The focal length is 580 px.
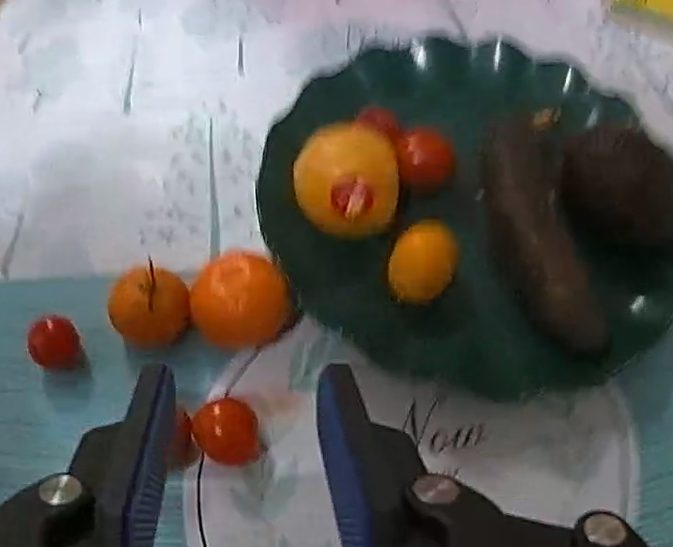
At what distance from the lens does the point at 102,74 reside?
0.390m

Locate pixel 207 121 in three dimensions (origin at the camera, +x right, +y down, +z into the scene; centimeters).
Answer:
(-8.2, -9.8, 35.5)

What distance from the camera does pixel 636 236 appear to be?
258mm

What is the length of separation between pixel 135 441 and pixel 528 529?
65mm

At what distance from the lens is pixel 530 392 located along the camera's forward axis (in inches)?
8.95

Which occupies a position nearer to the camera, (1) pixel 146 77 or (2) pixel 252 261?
(2) pixel 252 261

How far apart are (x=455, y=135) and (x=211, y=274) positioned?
17.3 cm

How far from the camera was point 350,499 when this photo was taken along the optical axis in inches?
3.55

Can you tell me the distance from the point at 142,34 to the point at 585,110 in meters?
0.339

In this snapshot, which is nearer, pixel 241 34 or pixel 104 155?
pixel 104 155

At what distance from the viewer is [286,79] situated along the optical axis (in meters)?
0.377

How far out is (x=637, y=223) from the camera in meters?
0.255

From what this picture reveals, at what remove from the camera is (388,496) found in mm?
84

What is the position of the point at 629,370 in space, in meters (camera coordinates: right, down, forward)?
(0.147, 0.050, 0.258)

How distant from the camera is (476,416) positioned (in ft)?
0.823

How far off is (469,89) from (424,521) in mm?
319

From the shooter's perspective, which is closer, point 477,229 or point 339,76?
point 477,229
